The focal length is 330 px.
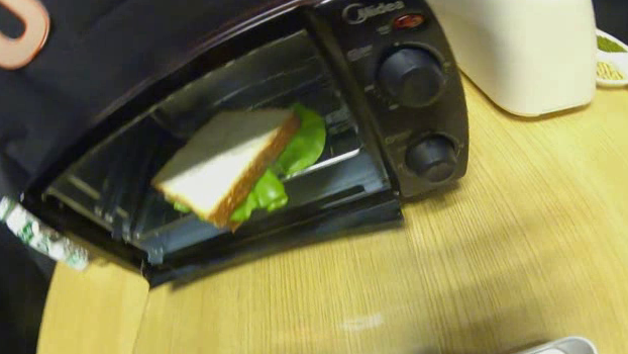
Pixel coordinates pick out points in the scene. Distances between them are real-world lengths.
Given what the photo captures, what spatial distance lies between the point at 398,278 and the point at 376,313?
3.3 centimetres

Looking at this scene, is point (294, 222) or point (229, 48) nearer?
point (229, 48)

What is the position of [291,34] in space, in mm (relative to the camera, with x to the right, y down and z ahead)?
(-9, -79, 146)

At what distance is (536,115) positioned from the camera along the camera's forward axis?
0.262 m

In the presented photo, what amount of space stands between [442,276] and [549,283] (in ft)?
0.271

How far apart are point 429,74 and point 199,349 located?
292mm

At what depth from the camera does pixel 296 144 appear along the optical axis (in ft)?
0.777

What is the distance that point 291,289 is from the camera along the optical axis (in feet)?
0.806

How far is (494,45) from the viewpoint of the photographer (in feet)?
0.787

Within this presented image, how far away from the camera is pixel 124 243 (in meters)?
0.265

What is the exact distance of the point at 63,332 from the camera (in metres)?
0.325

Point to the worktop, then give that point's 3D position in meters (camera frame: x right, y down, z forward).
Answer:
(546, 239), at (0.173, 0.043, 0.197)

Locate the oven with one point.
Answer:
(264, 126)

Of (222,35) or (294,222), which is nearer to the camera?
(222,35)

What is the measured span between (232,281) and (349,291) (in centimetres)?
10.7

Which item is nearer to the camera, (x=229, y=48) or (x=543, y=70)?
(x=229, y=48)

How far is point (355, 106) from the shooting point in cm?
18.2

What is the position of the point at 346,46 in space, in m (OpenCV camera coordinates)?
(0.017, -0.074, 0.150)

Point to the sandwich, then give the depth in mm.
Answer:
[227, 162], 226 mm

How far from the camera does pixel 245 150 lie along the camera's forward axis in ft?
0.740
